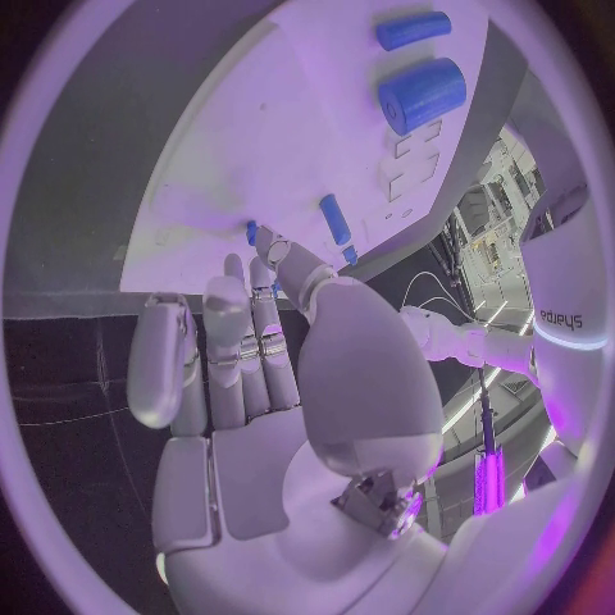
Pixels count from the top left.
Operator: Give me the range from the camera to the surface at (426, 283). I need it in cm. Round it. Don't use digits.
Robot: Seventy centimetres.
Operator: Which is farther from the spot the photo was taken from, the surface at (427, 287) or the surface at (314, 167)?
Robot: The surface at (427, 287).
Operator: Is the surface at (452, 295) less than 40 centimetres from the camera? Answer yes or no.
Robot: No.
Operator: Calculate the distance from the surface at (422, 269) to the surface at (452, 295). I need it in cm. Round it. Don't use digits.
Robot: Nineteen centimetres.
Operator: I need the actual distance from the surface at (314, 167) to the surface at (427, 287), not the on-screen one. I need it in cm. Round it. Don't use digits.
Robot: Eighty-two centimetres.
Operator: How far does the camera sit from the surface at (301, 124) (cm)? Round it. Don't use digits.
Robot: Nine centimetres.
